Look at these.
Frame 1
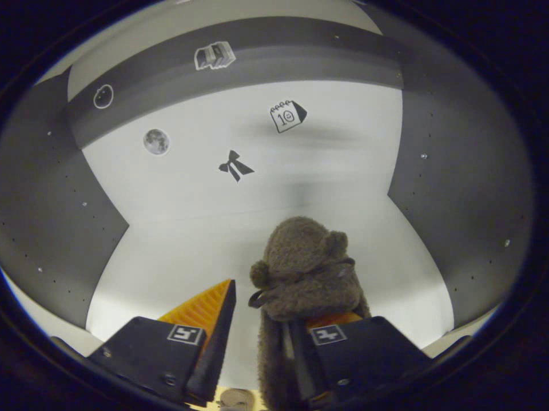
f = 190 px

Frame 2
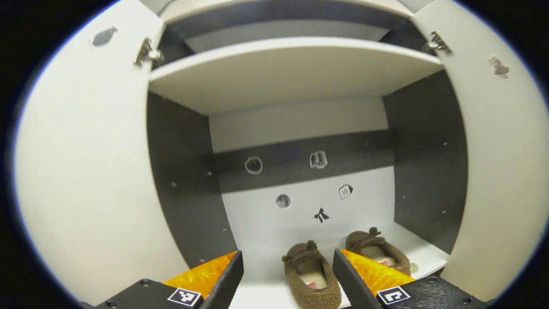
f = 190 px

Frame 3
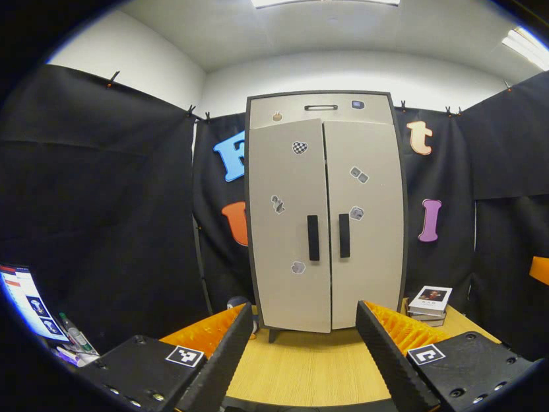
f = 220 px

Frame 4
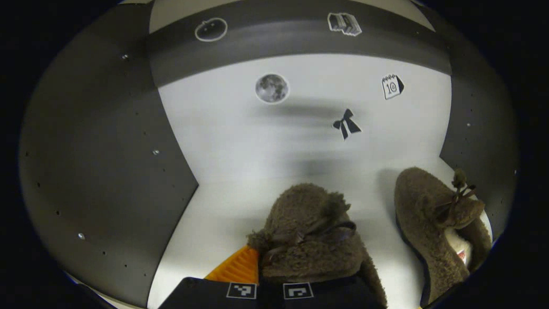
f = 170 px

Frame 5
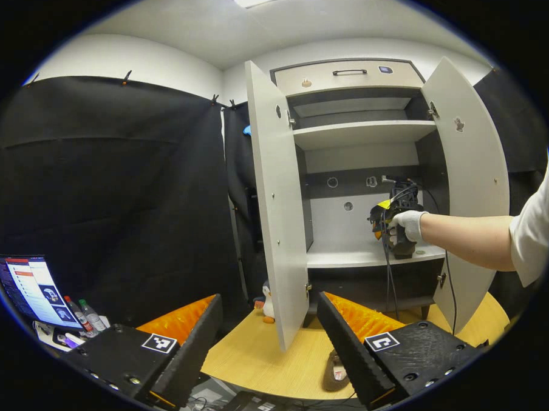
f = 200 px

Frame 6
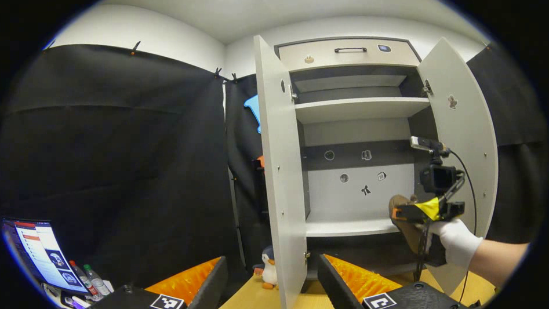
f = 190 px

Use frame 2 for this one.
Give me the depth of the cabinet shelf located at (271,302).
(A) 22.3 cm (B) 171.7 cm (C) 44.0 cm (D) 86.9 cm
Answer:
A
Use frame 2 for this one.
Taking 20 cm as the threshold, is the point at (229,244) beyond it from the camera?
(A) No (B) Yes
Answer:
B
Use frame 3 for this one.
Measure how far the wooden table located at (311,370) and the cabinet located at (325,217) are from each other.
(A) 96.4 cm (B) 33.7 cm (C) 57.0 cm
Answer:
C
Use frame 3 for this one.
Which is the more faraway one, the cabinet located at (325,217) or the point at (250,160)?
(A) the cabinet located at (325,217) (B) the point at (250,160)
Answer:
B
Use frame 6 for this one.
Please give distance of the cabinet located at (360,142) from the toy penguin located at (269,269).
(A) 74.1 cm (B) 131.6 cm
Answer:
A
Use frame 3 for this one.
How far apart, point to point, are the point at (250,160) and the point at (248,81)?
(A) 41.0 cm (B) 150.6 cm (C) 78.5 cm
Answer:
B
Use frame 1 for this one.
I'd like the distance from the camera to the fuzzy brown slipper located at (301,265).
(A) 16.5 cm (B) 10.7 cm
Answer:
B
